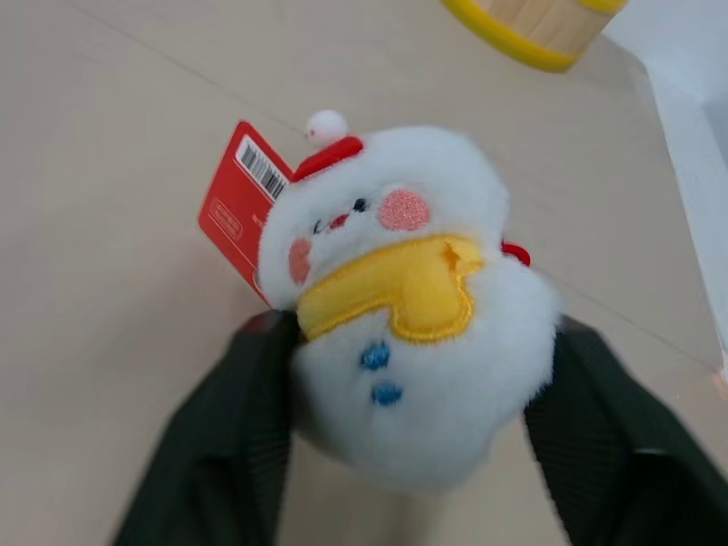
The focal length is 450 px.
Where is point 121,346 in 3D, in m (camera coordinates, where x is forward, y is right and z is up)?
(0.132, -0.070, -0.022)

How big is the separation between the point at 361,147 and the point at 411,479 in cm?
6.5

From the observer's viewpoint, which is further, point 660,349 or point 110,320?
point 660,349

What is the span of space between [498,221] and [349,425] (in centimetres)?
4.8

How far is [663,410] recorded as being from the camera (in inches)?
2.56

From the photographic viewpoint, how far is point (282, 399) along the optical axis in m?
0.08

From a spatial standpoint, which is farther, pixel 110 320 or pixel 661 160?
pixel 661 160

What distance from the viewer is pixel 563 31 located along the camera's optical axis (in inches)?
14.80

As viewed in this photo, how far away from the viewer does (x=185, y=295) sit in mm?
145

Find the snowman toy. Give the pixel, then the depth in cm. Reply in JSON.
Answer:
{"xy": [404, 300], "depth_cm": 7.5}

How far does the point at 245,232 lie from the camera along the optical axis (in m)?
0.14

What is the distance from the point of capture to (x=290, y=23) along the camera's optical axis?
27.0 cm

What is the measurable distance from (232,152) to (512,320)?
0.298 feet

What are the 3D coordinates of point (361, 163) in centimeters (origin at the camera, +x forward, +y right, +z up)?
(9.2, 0.1, 2.3)

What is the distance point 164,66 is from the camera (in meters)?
0.20

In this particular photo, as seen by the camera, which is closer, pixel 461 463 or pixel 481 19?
pixel 461 463

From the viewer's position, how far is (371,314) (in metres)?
0.08

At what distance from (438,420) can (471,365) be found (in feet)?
0.03
